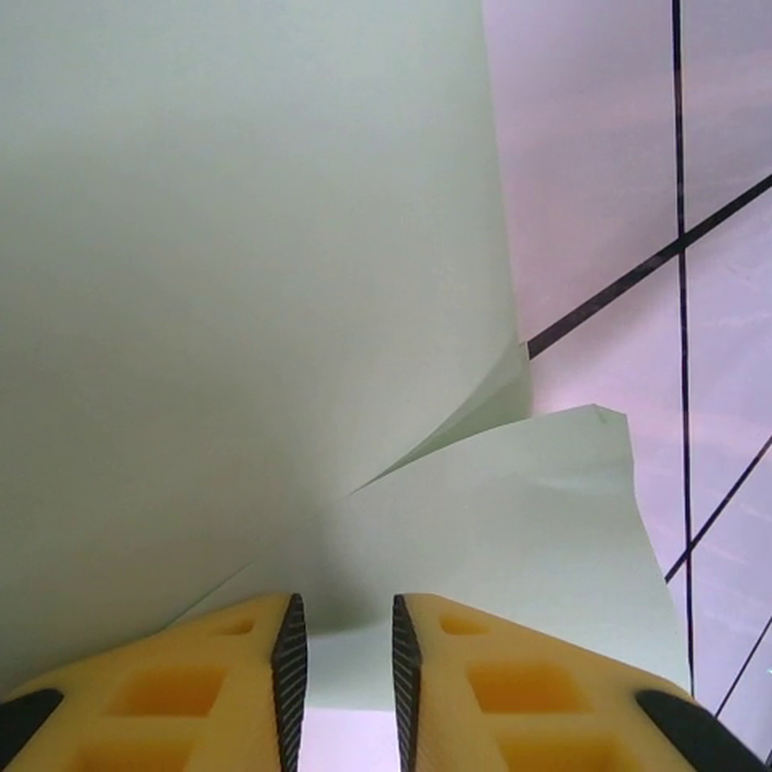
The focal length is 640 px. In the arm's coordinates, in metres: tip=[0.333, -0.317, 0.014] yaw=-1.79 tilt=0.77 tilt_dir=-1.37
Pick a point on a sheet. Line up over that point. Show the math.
Sheet: pixel (148, 322)
Spot straight below the gripper: (321, 605)
Offset right in the image ≈ -0.025 m
Offset up in the image ≈ 0.045 m
Image right, in the arm's axes = (cos(yaw), sin(yaw)) = (cos(-1.79), sin(-1.79)) = (-0.217, -0.976)
Image up, in the arm's axes = (-sin(yaw), cos(yaw)) = (0.976, -0.217)
Move = offset right × image right + offset up × image up = -0.025 × (-0.217, -0.976) + 0.045 × (0.976, -0.217) = (0.049, 0.015) m
New position = tip + move = (0.333, -0.317) + (0.049, 0.015) = (0.382, -0.302) m
Distance to move = √(0.049² + 0.015²) = 0.051 m
Lined up to begin with (within 0.02 m)? 0.051 ≥ 0.02, so no
